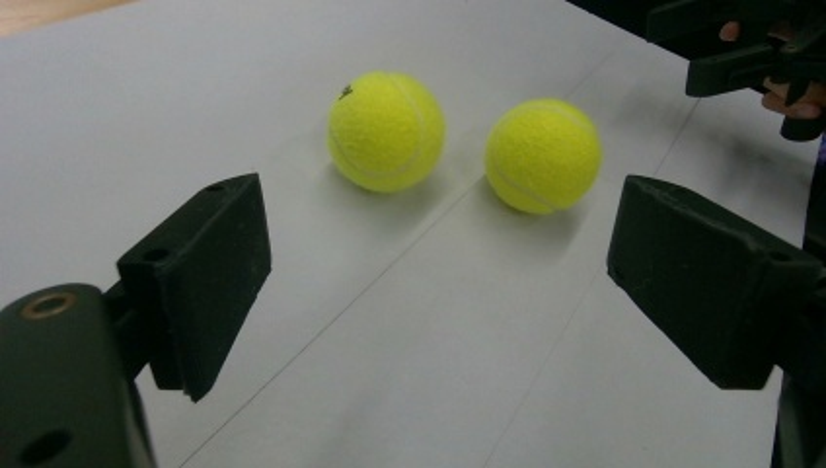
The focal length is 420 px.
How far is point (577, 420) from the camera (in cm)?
19.5
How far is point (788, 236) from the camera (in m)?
0.305
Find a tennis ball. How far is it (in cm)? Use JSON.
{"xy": [386, 135], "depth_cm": 21.1}
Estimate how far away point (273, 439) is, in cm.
16.7
